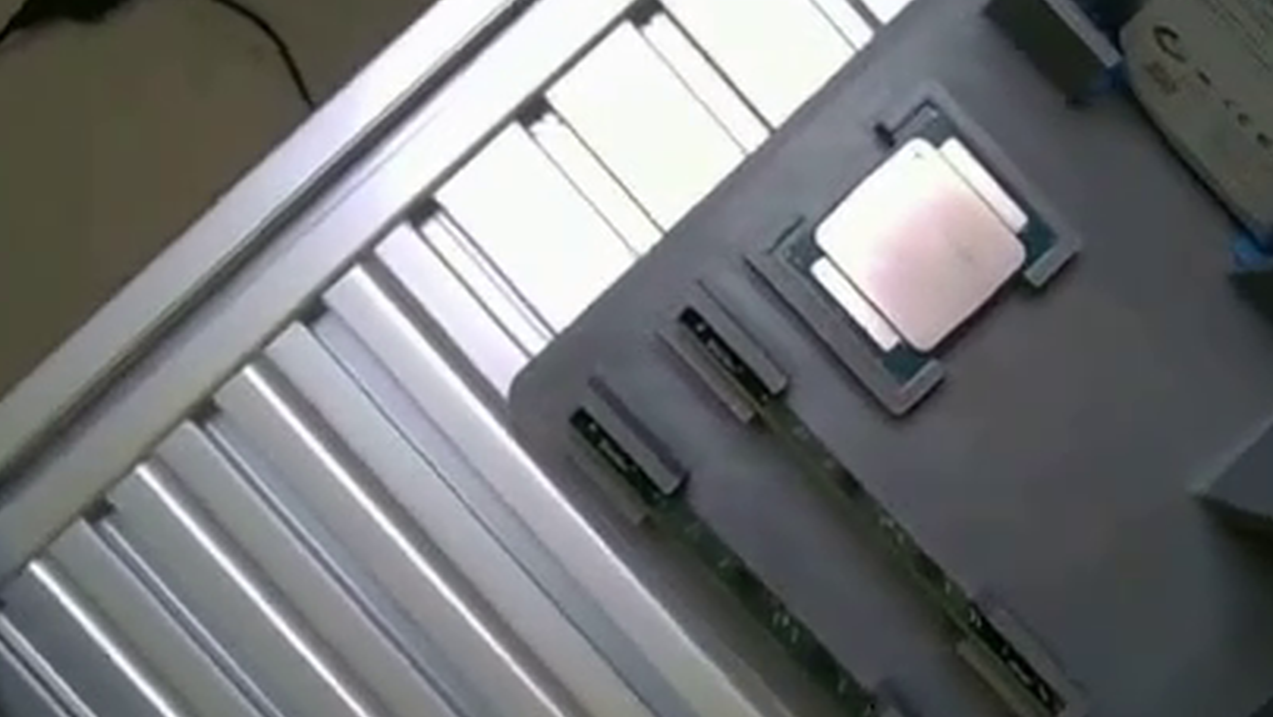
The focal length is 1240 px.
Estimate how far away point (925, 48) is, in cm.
31.9
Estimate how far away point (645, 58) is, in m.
0.326
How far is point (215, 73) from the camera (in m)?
1.171
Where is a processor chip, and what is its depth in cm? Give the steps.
Location: (922, 243)
Endpoints: (850, 316), (988, 178)
Span in pixels = sqrt((988 - 850)^2 + (316 - 178)^2) = 195 px
Actual span: about 4.8 cm
Distance from the camera = focal length * actual span / span in pixels = 1240 * 4.8 / 195 = 30.5 cm
